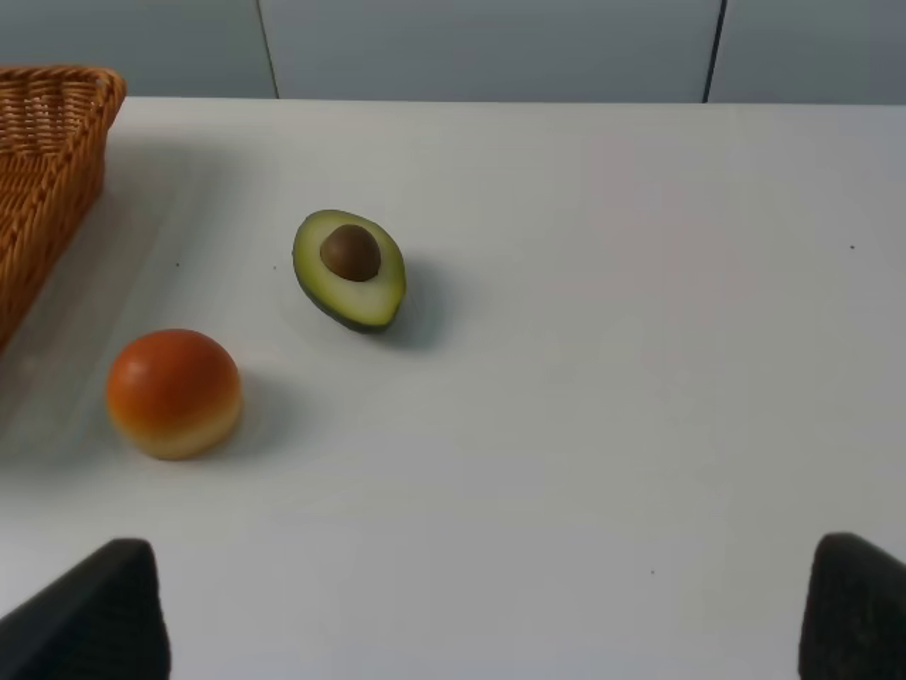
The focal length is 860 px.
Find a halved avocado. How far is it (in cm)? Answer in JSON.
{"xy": [348, 268], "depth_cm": 44.4}
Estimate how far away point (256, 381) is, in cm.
44.5
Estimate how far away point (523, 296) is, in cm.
48.6
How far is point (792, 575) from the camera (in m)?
0.377
